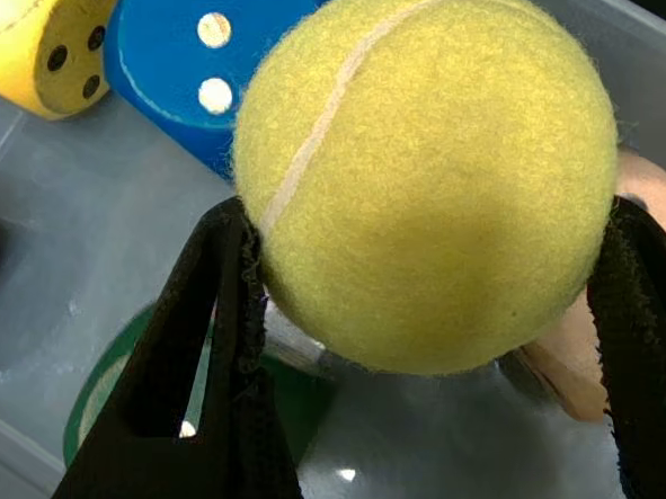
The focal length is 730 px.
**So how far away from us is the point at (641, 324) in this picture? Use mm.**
87

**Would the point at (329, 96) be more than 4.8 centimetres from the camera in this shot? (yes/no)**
yes

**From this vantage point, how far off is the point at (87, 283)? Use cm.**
21.6

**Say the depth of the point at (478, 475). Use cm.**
20.2

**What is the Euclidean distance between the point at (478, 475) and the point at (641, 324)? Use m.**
0.127

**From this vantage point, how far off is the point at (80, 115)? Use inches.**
8.6

